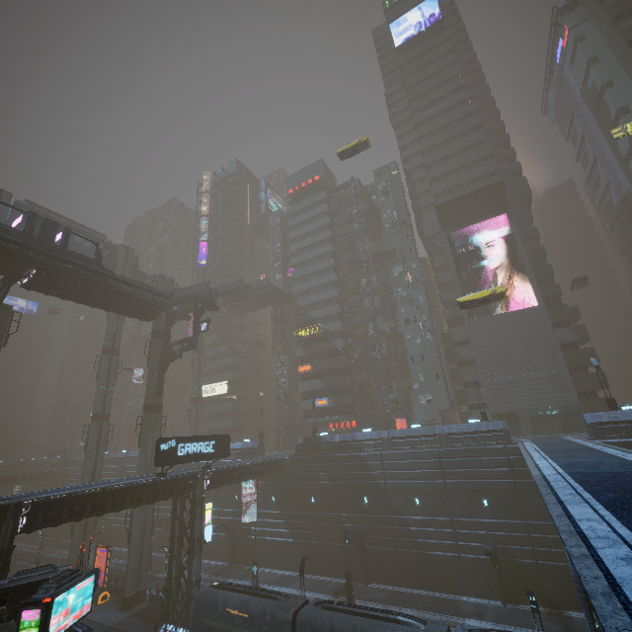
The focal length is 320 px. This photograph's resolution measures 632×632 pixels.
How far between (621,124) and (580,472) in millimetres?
64079

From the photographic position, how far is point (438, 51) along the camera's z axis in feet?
182

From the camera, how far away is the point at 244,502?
136 ft

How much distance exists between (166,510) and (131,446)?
40.4 metres

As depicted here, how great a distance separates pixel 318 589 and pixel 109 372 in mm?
36962

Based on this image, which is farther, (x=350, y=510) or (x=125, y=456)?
(x=125, y=456)

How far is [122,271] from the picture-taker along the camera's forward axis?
5025 centimetres

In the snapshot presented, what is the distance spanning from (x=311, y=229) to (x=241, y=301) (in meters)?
19.3

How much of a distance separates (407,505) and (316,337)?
28672 millimetres

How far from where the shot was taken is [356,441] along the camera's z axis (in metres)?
36.5

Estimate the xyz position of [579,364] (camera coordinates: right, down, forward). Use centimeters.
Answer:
(3253, 604, 3906)

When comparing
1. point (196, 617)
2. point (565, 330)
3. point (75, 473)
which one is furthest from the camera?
point (75, 473)

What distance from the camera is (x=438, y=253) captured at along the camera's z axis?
52281 millimetres

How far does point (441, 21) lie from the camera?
56.2 m

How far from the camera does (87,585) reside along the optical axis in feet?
44.7

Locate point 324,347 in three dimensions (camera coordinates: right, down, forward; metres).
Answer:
(1.40, 5.17, 52.56)

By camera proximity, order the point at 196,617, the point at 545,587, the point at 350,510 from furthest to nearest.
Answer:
the point at 350,510
the point at 545,587
the point at 196,617

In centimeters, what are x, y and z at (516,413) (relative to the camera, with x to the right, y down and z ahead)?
(2442, 1182, 3841)

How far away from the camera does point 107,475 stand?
5662 centimetres

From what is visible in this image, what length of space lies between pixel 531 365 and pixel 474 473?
1724 centimetres

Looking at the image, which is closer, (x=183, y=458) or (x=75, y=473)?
(x=183, y=458)

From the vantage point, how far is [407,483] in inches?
1270

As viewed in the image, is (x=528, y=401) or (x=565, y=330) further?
(x=565, y=330)
